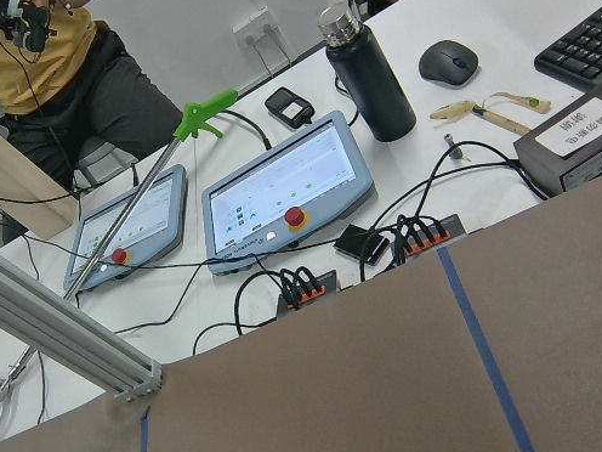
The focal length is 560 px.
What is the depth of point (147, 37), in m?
2.390
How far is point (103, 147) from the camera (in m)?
1.659
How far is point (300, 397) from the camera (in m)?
0.586
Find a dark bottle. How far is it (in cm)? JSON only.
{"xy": [357, 58], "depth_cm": 78.3}
